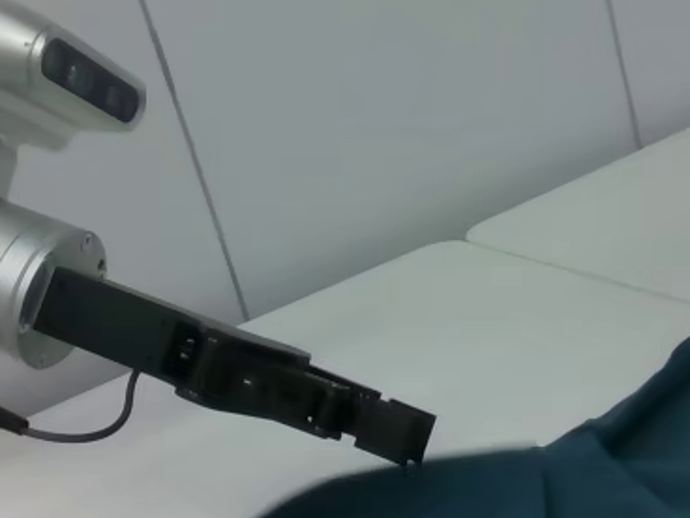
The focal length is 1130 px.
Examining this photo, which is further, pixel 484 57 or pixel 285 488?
pixel 484 57

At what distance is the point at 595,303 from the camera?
72.0 cm

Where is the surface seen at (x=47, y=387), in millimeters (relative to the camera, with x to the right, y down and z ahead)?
(-226, 98, 876)

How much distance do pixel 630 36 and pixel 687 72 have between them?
7.1 centimetres

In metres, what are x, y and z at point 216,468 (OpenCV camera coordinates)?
(-0.074, 0.121, 0.665)

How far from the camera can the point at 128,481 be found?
68.3 centimetres

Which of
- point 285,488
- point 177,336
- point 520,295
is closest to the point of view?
point 177,336

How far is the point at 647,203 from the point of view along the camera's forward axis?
863 mm

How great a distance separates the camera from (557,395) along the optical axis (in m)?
0.622

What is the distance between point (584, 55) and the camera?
98.4cm

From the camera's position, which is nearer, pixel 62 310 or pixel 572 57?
pixel 62 310

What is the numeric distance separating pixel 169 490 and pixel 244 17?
38.4 cm

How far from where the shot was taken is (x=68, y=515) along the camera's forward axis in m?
0.667

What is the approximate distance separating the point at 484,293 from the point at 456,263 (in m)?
0.076

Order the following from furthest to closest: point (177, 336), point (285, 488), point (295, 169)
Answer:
point (295, 169) → point (285, 488) → point (177, 336)

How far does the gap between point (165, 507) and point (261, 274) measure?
0.317 m

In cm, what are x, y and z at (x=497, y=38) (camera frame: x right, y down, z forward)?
(12.9, -18.6, 95.1)

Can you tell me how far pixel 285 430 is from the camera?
0.683 m

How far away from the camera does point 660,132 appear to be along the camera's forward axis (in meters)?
1.033

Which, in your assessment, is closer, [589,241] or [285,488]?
[285,488]

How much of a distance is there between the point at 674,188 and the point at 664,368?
321 millimetres

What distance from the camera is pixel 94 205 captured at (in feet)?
2.841

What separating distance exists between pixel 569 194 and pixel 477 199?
8.0 centimetres
